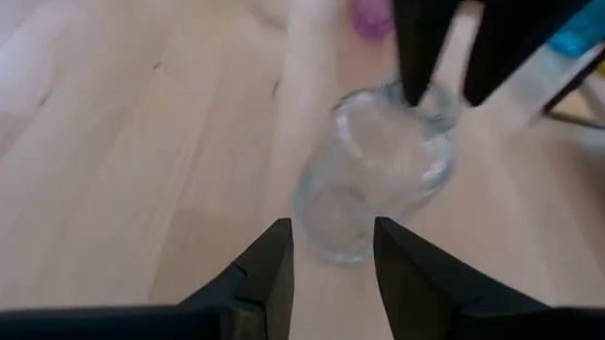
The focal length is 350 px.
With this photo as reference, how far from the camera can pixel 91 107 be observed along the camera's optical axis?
0.217 meters

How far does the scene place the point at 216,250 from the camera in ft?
0.592

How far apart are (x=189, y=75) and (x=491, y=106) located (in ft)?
0.900

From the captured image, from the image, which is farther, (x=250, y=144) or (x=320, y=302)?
(x=250, y=144)

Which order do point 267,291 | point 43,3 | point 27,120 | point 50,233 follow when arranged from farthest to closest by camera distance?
point 43,3 → point 27,120 → point 50,233 → point 267,291

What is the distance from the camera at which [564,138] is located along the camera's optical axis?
33.6 cm

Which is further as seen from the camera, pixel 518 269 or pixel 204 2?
pixel 204 2

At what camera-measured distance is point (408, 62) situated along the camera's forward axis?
12.7 cm

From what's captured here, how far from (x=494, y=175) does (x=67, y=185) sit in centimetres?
28.7

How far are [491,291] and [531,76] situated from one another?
0.422 m

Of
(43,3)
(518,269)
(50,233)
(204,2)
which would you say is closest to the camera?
(50,233)

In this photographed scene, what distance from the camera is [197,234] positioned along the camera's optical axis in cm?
18.3

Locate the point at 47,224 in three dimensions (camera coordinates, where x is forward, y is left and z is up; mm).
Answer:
(166, 123, -26)

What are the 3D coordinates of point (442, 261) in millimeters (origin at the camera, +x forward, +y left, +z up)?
(77, -31, -20)

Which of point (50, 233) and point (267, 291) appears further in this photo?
point (50, 233)

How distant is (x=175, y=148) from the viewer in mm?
214

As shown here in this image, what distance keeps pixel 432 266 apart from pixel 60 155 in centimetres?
20.1

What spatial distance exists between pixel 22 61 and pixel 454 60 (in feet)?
1.238

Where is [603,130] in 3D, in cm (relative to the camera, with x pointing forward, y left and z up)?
(36.3, -30.6, 4.0)

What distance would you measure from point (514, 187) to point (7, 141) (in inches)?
13.23

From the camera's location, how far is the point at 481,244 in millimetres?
229

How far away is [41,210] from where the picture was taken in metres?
0.169

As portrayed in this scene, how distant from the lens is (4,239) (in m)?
0.157
